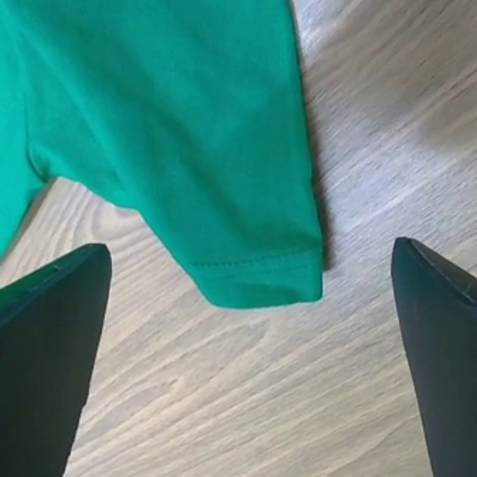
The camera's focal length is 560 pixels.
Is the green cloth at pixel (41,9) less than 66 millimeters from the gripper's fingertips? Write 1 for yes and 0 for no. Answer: 0
